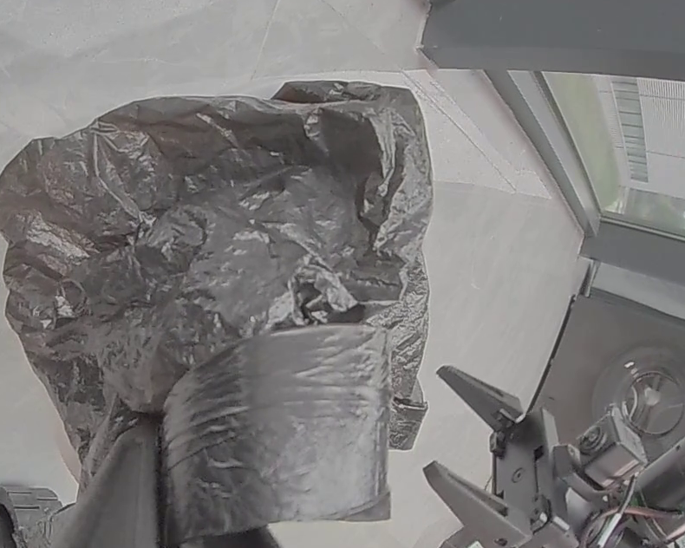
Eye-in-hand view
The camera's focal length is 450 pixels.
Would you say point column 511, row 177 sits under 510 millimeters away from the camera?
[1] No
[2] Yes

[1]

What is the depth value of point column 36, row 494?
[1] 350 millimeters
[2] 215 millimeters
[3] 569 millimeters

[1]

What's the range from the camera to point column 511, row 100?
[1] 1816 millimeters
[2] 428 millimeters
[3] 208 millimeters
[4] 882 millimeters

[4]

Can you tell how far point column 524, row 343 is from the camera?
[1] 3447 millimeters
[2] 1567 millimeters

[2]

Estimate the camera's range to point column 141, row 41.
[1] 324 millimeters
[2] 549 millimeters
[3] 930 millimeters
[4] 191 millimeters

[1]

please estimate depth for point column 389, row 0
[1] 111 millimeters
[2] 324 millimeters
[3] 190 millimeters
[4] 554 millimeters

[4]

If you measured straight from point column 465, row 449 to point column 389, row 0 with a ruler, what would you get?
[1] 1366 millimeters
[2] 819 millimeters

[1]

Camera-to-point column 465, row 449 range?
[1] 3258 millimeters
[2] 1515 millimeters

[2]

